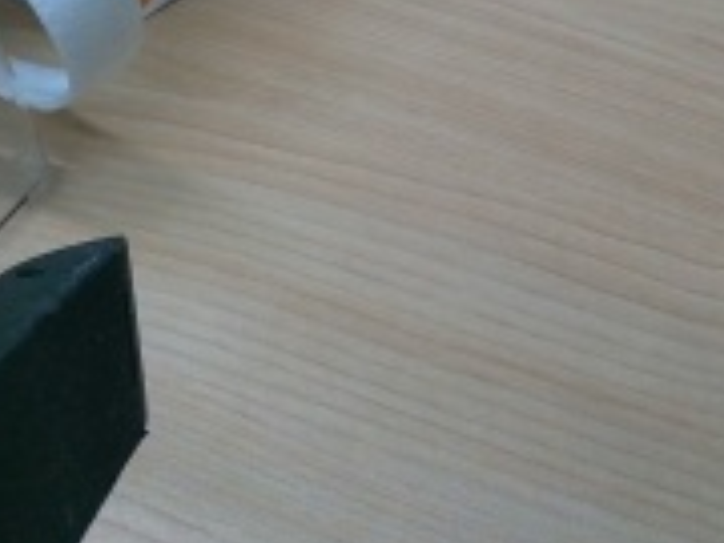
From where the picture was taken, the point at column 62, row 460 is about 8.1 cm away.
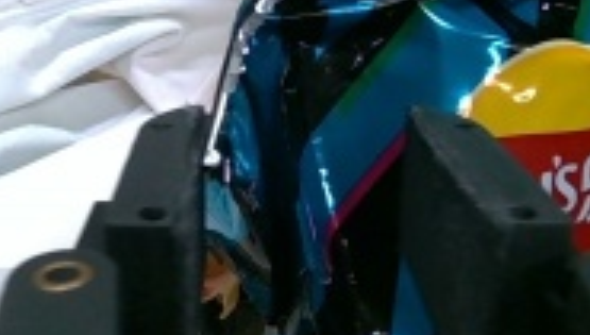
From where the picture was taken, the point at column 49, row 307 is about 6.3 cm away.
